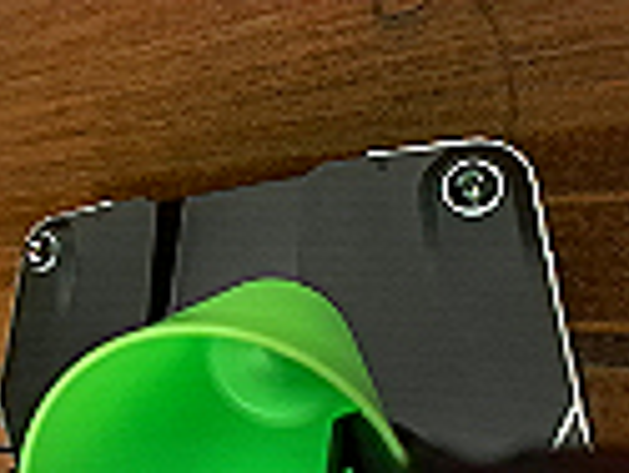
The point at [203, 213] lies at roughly 58.2 centimetres from the camera.
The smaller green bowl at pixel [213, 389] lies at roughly 16.9 centimetres from the camera.
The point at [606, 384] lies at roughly 60.6 centimetres from the camera.
